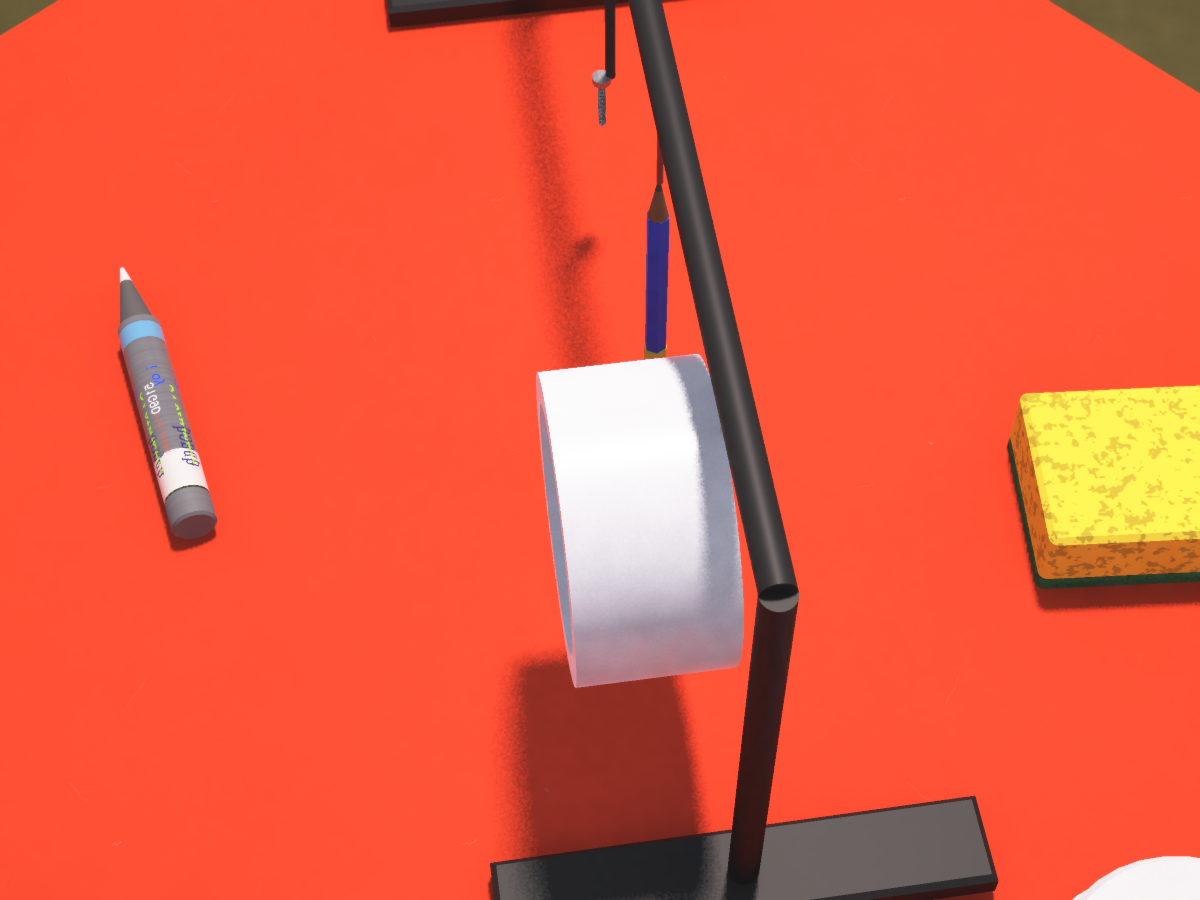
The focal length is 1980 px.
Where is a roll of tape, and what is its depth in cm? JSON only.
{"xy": [641, 520], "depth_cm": 54.5}
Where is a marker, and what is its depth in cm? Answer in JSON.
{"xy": [163, 417], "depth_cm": 73.0}
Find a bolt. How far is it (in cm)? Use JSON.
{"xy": [601, 83], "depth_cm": 73.7}
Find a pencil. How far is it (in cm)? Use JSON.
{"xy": [656, 276], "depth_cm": 66.1}
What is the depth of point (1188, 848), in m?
0.648
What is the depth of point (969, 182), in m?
0.813
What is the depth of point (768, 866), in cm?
63.3
